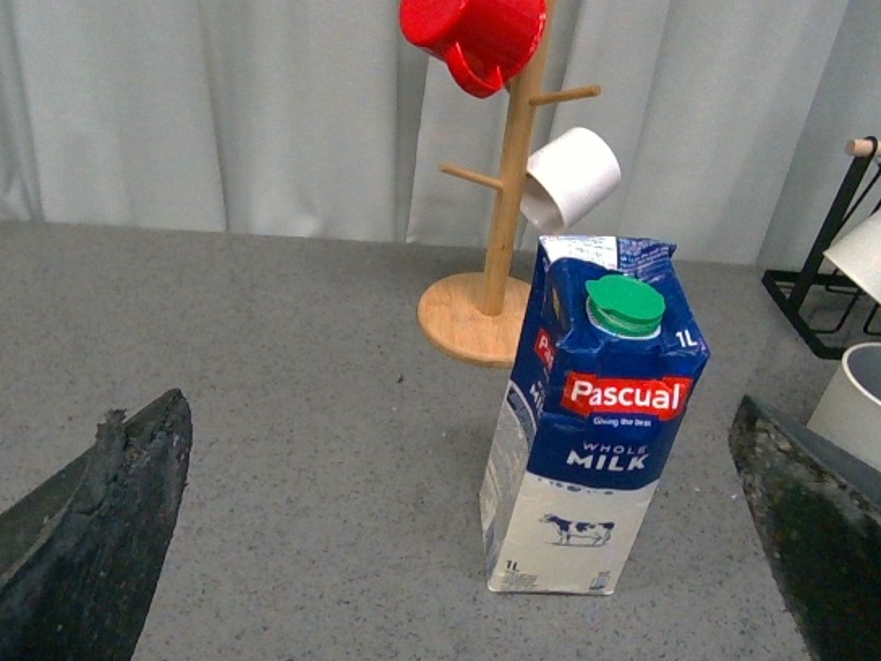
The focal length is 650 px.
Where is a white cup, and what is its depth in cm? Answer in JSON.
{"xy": [570, 172], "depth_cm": 50.8}
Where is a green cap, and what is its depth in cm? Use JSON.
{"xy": [629, 307], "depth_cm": 27.3}
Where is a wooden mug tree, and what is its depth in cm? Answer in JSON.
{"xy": [470, 311], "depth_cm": 58.7}
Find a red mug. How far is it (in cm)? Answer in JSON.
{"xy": [470, 12], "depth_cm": 38.6}
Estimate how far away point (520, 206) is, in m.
0.571
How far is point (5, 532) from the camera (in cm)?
6.8
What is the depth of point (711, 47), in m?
0.594
